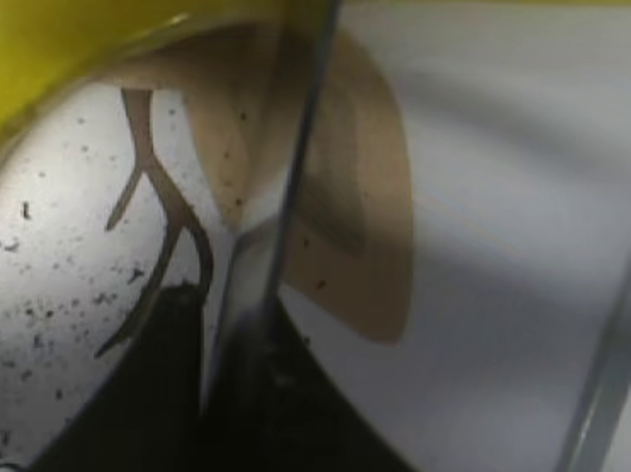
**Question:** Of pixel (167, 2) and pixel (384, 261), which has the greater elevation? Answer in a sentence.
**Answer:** Pixel (167, 2) is higher.

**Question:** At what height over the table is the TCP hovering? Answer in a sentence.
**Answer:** The drop is 2.3 cm.

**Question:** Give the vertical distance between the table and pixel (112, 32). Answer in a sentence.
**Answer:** Its height is 2.8 cm.

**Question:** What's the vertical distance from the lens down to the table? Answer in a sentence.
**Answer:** The camera is at 14.0 cm.

